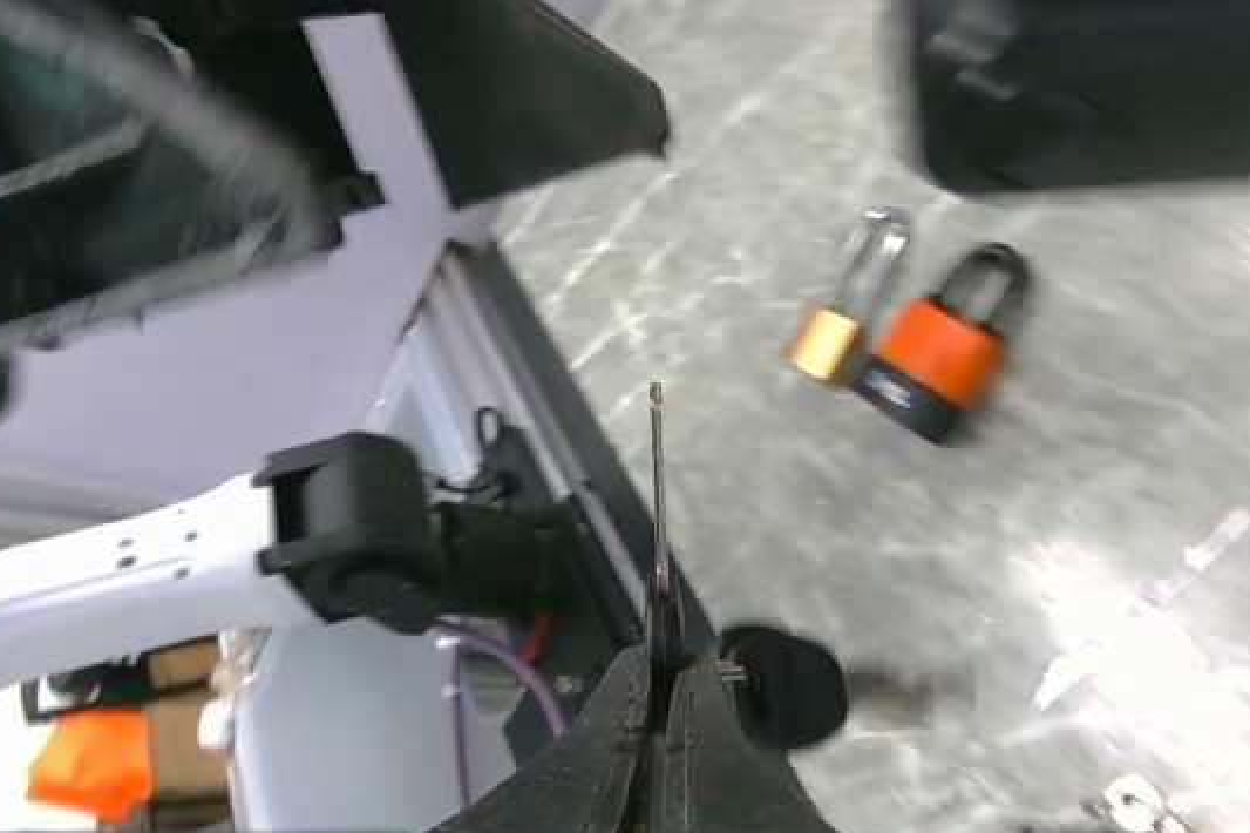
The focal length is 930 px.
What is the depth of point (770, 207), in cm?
43.5
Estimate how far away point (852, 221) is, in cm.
39.5
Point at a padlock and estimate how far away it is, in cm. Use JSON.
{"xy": [932, 367], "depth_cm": 32.9}
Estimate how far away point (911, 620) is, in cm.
34.7
